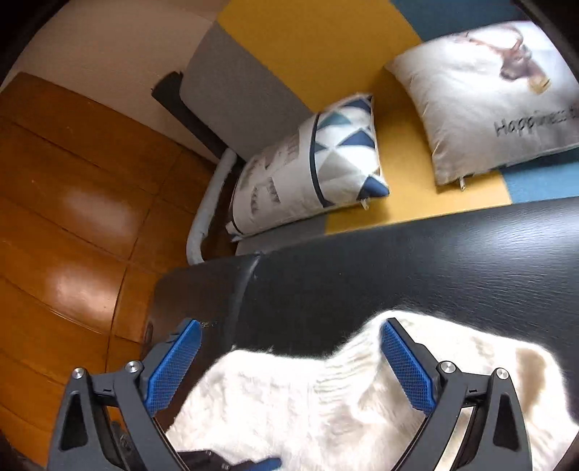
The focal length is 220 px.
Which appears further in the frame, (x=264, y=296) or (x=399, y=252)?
(x=264, y=296)

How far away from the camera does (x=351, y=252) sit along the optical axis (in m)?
0.19

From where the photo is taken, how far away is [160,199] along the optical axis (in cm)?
112.1

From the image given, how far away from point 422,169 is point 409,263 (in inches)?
13.93

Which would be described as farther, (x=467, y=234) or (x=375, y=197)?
(x=375, y=197)

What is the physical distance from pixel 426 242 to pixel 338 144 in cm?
37.3

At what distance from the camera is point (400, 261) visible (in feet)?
0.48

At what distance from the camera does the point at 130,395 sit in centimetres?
4.8

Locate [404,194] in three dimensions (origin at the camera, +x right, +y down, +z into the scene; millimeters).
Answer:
(238, -120, 402)

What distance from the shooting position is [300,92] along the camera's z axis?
580 mm

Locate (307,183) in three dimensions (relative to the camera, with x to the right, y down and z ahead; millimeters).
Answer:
(46, -156, 482)

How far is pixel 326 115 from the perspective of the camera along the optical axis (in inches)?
19.92

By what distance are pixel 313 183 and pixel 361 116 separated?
22.2cm

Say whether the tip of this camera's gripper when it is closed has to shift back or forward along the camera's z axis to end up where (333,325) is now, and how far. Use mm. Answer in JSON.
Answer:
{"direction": "forward", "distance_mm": 37}

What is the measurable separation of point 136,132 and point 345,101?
4.106 feet

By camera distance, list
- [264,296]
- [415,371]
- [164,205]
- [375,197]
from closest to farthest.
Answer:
[415,371], [264,296], [375,197], [164,205]

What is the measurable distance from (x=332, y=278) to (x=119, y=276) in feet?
3.76

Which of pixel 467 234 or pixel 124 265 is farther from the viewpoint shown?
pixel 124 265

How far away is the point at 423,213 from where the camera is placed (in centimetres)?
35.6

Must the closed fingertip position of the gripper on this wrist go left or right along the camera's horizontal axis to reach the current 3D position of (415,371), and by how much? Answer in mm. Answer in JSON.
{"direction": "right", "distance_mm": 49}

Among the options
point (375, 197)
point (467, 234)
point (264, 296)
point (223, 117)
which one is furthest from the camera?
point (223, 117)

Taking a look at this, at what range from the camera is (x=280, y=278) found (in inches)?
9.78

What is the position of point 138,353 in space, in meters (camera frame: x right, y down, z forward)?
(-0.764, 0.514, 0.883)

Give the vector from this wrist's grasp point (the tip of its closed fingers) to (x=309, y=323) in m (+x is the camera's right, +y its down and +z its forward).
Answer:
(0.019, 0.024, 0.058)

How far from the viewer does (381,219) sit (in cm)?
42.5

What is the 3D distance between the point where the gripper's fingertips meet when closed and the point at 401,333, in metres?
0.07

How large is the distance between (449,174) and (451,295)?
0.32 meters
